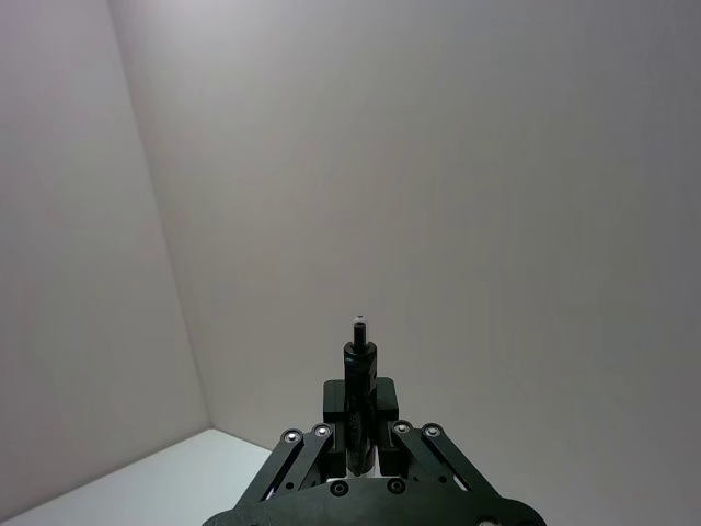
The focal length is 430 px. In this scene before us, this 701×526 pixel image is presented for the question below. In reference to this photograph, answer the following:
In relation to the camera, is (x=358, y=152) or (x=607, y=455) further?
(x=358, y=152)

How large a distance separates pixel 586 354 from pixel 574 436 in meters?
0.070

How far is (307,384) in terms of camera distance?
1.926 feet

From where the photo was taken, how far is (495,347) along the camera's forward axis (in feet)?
1.199

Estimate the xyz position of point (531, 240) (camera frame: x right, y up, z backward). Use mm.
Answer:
(139, 17, -324)

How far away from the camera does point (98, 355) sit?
2.367 feet

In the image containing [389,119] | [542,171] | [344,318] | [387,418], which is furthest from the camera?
[344,318]

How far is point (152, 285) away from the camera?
0.786 m

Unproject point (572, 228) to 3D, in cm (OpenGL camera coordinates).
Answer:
(15.8, 2.5, -30.2)

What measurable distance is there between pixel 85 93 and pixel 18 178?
0.585 ft

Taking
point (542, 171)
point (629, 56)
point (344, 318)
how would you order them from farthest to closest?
point (344, 318), point (542, 171), point (629, 56)

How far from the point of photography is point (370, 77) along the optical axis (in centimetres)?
40.7

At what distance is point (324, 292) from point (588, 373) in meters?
0.297

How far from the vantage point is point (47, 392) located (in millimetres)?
674

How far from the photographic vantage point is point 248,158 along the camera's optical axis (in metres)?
0.580

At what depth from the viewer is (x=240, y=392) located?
741mm

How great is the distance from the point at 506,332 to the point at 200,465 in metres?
0.543

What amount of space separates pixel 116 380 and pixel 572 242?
0.742 meters

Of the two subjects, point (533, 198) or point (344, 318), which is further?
point (344, 318)

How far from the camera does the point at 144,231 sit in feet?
2.548

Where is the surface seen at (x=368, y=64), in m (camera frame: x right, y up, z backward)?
(0.020, 0.189, -0.406)

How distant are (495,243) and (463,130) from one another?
95mm

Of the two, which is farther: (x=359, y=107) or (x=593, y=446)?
(x=359, y=107)
